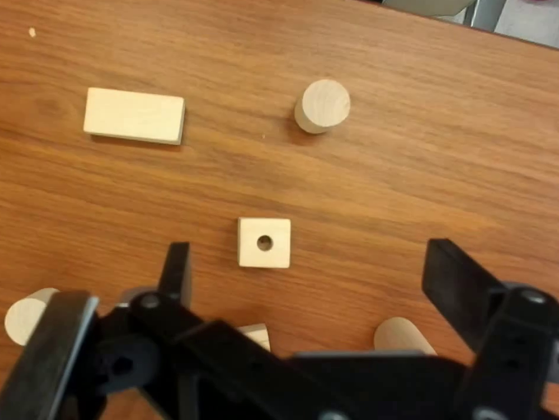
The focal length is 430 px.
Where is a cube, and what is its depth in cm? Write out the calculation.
Pixel: (263, 259)
Edges: (237, 242), (290, 243)
Size in the image = √((290 - 237)² + (243 - 242)²) = 53 px
Actual size ≈ 3.1 cm
Distance from the camera = focal length × actual size / size in the image = 430 × 3.1 / 53 = 25.2 cm
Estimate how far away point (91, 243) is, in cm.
28.6
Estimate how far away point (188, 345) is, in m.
0.089
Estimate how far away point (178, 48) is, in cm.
28.5
